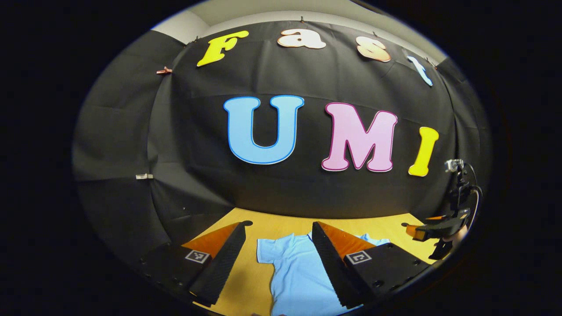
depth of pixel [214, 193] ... 64.8 centimeters
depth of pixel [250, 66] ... 48.2 centimeters
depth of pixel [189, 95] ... 53.7 centimeters
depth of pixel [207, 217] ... 63.9 centimeters
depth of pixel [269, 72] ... 47.6 centimeters
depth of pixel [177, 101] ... 54.0 centimeters
